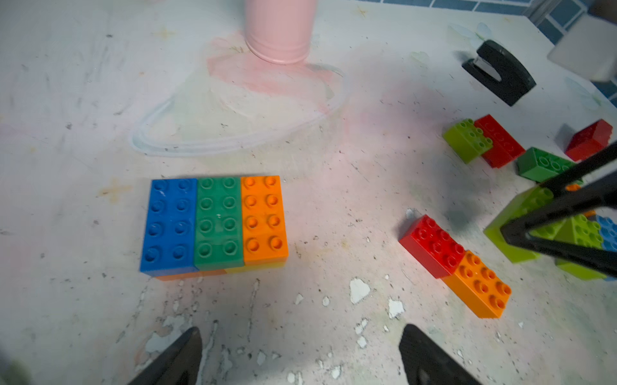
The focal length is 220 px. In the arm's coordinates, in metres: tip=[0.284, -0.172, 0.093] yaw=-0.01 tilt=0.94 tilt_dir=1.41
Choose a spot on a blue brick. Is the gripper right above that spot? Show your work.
Blue brick: at (170, 222)
Going straight down, the gripper lands at: (280, 324)
Error right in the image ≈ -0.084 m
Error up in the image ≈ 0.061 m
Image right, in the arm's axes = (cos(yaw), sin(yaw)) = (cos(-0.01), sin(-0.01)) = (1.000, -0.010)
Image up, in the arm's axes = (-sin(yaw), cos(yaw)) = (0.010, 1.000)
Move = error right × image right + error up × image up = -0.084 × (1.000, -0.010) + 0.061 × (0.010, 1.000) = (-0.083, 0.062) m
New position = tip + move = (0.284, -0.172) + (-0.083, 0.062) = (0.201, -0.110) m
Distance to move = √((-0.083)² + 0.062²) = 0.104 m
Lined up (within 0.02 m)? 0.104 ≥ 0.02, so no
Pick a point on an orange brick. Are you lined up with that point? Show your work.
Orange brick: at (264, 237)
Going straight down, the gripper lands at: (280, 324)
Error right in the image ≈ -0.018 m
Error up in the image ≈ 0.054 m
Image right, in the arm's axes = (cos(yaw), sin(yaw)) = (cos(-0.01), sin(-0.01)) = (1.000, -0.010)
Image up, in the arm's axes = (-sin(yaw), cos(yaw)) = (0.010, 1.000)
Move = error right × image right + error up × image up = -0.018 × (1.000, -0.010) + 0.054 × (0.010, 1.000) = (-0.017, 0.054) m
New position = tip + move = (0.284, -0.172) + (-0.017, 0.054) = (0.267, -0.118) m
Distance to move = √((-0.017)² + 0.054²) = 0.057 m
Lined up (within 0.02 m)? 0.057 ≥ 0.02, so no
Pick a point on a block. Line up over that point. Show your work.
Block: at (429, 243)
Going straight down, the gripper lands at: (280, 324)
Error right in the image ≈ 0.133 m
Error up in the image ≈ 0.061 m
Image right, in the arm's axes = (cos(yaw), sin(yaw)) = (cos(-0.01), sin(-0.01)) = (1.000, -0.010)
Image up, in the arm's axes = (-sin(yaw), cos(yaw)) = (0.010, 1.000)
Move = error right × image right + error up × image up = 0.133 × (1.000, -0.010) + 0.061 × (0.010, 1.000) = (0.134, 0.060) m
New position = tip + move = (0.284, -0.172) + (0.134, 0.060) = (0.418, -0.112) m
Distance to move = √(0.134² + 0.060²) = 0.147 m
Lined up before moving (within 0.02 m)? 0.147 ≥ 0.02, so no
